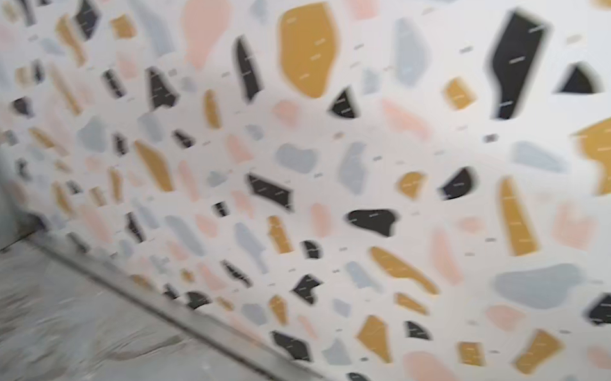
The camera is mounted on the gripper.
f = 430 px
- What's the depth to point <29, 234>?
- About 770mm
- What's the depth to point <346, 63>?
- About 307mm
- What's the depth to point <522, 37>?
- About 229mm
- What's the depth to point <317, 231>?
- About 399mm
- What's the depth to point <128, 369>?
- About 510mm
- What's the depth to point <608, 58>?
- About 207mm
